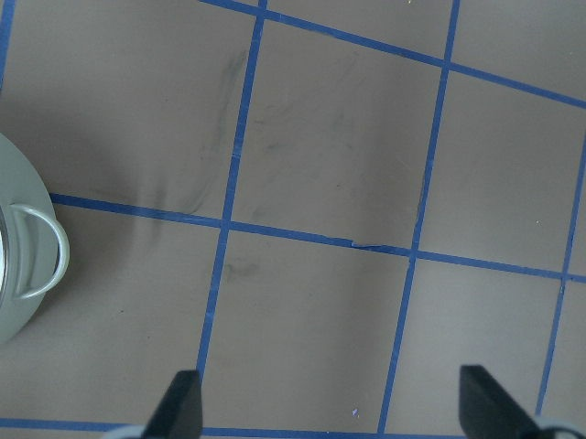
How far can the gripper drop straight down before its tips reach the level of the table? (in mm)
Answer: 327 mm.
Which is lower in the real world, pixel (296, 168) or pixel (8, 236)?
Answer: Pixel (296, 168).
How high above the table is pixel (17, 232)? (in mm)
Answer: 121 mm.
